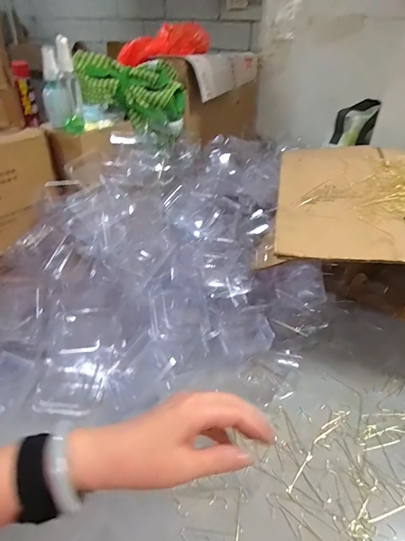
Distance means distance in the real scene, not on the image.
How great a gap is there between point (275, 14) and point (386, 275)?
731mm

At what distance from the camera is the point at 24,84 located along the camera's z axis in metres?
1.481

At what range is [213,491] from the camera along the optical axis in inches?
14.93

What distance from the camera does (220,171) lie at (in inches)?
26.90

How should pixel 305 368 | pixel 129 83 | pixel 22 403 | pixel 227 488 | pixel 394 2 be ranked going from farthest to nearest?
pixel 394 2
pixel 129 83
pixel 305 368
pixel 22 403
pixel 227 488

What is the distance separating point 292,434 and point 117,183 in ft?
1.571

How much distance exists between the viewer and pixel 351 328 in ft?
1.981

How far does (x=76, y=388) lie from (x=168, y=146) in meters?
0.498

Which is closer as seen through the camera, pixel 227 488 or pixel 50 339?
pixel 227 488

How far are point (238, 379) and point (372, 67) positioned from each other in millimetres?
792

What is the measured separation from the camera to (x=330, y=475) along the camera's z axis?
0.397 meters

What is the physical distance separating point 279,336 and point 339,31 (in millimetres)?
786

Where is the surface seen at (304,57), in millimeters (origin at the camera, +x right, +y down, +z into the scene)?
(272, -566, 897)

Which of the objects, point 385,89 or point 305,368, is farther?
point 385,89

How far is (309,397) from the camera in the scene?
480 mm

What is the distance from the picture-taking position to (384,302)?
666mm

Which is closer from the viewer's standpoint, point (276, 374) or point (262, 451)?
point (262, 451)

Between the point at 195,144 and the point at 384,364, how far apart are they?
0.576 m

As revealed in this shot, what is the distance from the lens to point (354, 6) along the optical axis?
0.785 m

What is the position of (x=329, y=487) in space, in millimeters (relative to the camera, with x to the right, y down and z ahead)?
(145, 249, 386)

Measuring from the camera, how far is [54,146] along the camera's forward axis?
0.602m

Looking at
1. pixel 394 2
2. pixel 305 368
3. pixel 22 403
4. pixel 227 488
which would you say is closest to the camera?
pixel 227 488

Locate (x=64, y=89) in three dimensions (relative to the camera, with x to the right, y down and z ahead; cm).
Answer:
(-23.2, -30.5, 56.7)
